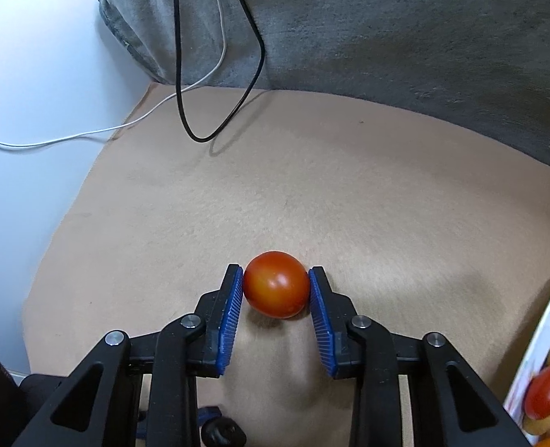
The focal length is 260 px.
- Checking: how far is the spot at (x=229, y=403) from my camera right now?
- 4.5 inches.
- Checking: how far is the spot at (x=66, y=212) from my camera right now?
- 10.8 inches.
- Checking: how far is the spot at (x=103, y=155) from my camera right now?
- 11.6 inches.
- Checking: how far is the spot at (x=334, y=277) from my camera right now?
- 5.1 inches.
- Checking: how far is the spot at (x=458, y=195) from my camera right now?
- 4.7 inches.
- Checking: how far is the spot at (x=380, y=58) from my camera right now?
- 5.1 inches.
